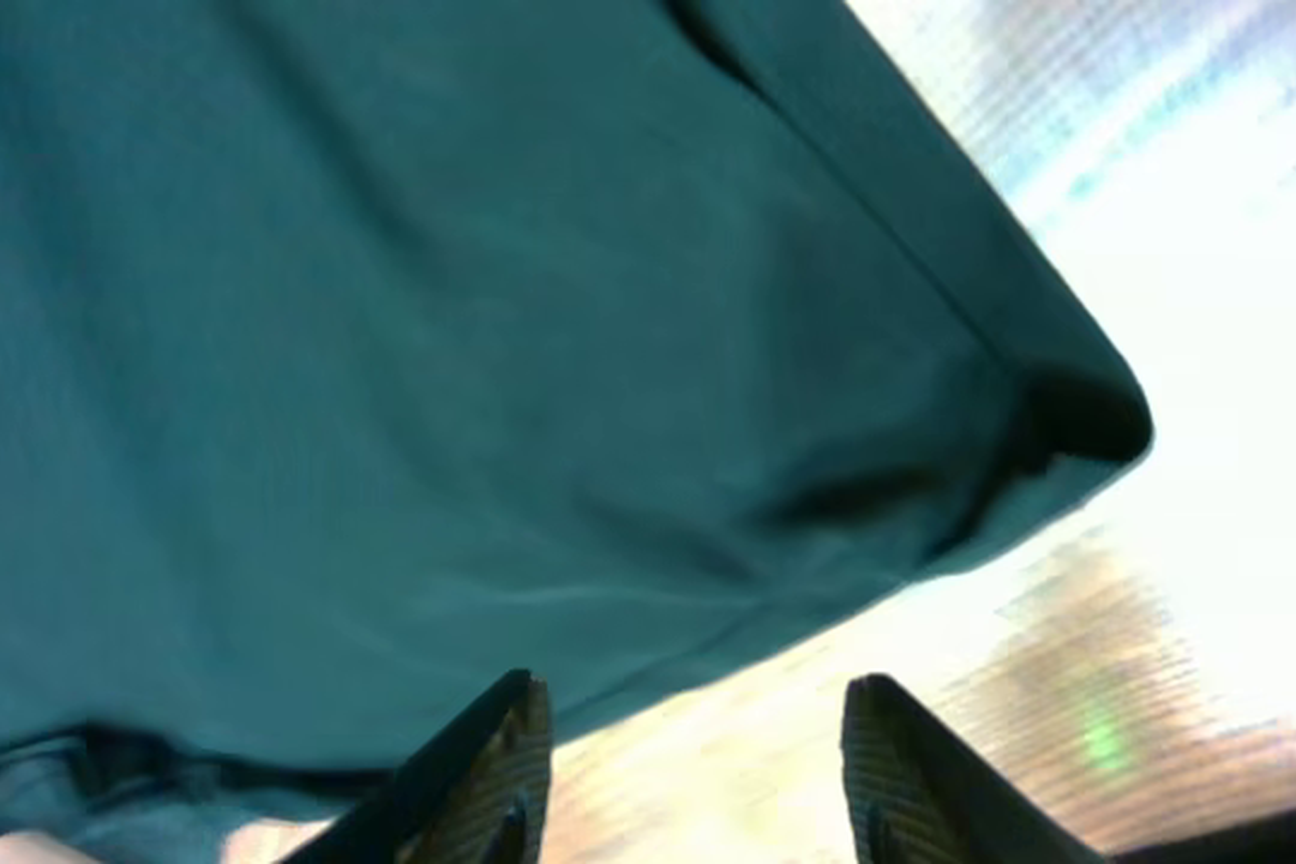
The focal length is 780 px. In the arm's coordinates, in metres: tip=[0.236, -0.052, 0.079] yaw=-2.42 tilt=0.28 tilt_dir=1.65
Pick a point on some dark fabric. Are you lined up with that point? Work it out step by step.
Dark fabric: pixel (517, 337)
Where the gripper would land: (770, 340)
Gap right in the picture ~ -0.058 m
Gap up in the picture ~ -0.007 m
Picture right, in the arm's axes = (cos(yaw), sin(yaw)) = (cos(-2.42), sin(-2.42)) = (-0.751, -0.661)
Picture up, in the arm's axes = (-sin(yaw), cos(yaw)) = (0.661, -0.751)
Move = gap right * picture right + gap up * picture up = -0.058 * (-0.751, -0.661) + (-0.007) * (0.661, -0.751) = (0.039, 0.044) m
Target = tip + move = (0.236, -0.052) + (0.039, 0.044) = (0.275, -0.008) m
Length of the move = sqrt(0.039**2 + 0.044**2) = 0.059 m
Lined up (within 0.02 m)? 0.059 >= 0.02, so no
